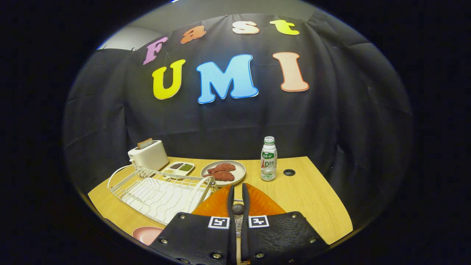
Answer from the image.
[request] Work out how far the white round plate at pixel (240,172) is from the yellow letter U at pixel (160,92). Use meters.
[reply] 0.782 m
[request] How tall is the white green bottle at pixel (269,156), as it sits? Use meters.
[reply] 0.200 m
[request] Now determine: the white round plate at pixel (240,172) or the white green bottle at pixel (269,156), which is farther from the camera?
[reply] the white round plate
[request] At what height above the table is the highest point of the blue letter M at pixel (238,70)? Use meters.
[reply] 0.651 m
